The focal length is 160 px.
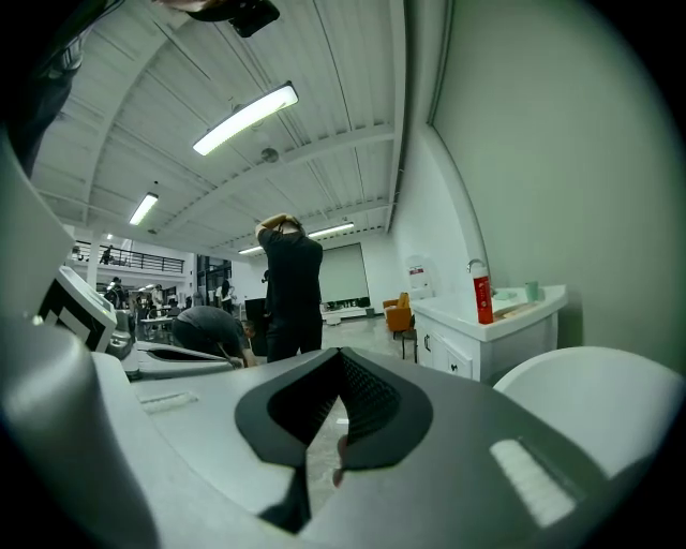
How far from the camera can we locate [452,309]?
0.744m

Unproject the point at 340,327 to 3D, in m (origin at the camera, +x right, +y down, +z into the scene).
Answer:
(-0.046, 1.526, 4.141)

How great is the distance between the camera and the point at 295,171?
2.178 meters

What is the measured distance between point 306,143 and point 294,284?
6.021 feet

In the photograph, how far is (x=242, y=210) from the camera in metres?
2.843

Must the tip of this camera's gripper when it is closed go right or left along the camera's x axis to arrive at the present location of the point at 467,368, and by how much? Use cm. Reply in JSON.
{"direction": "right", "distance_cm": 49.1}

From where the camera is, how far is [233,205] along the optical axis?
2586 millimetres

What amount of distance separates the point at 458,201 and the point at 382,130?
1.245 m

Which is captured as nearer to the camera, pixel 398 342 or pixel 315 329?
pixel 315 329

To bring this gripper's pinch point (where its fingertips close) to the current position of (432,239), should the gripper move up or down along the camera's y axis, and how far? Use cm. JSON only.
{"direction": "up", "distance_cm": 41.4}

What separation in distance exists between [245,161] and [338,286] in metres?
3.712

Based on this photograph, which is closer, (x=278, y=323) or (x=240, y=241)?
(x=278, y=323)

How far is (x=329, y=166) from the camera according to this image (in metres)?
2.227

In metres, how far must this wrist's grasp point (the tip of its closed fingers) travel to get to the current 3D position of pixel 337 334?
3.738

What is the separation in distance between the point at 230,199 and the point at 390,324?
3.540m

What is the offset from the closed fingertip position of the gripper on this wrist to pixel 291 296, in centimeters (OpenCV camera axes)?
(-33.1, 12.4, 93.4)

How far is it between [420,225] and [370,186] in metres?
1.363

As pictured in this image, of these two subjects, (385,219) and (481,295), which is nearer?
(481,295)

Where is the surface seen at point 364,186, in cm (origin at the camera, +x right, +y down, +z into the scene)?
(43.0, -157.6, 283.3)

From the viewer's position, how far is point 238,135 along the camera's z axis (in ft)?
4.345

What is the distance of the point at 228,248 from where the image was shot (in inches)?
159.88

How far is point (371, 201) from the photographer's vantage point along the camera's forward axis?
3.365m

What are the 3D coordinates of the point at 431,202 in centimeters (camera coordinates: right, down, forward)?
(96.1, -72.9, 154.3)

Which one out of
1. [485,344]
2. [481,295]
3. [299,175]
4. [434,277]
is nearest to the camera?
[485,344]

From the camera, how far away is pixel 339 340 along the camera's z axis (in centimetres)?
303.8

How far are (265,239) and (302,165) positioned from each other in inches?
66.24

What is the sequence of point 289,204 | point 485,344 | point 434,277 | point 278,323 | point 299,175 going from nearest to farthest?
point 485,344 < point 278,323 < point 434,277 < point 299,175 < point 289,204
